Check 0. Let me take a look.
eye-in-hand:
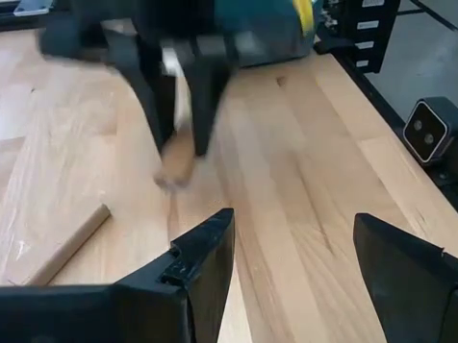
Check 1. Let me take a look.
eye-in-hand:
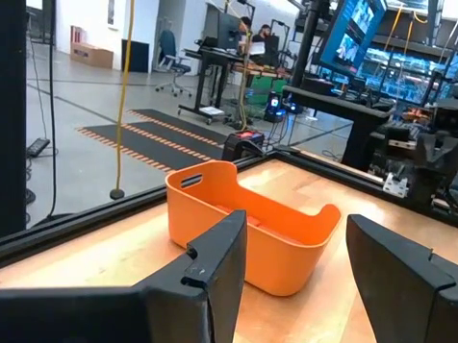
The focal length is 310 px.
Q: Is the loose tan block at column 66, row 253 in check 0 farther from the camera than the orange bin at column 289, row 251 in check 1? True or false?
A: False.
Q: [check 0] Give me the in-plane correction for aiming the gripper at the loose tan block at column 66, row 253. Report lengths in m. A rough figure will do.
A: left: 0.16, down: 0.08
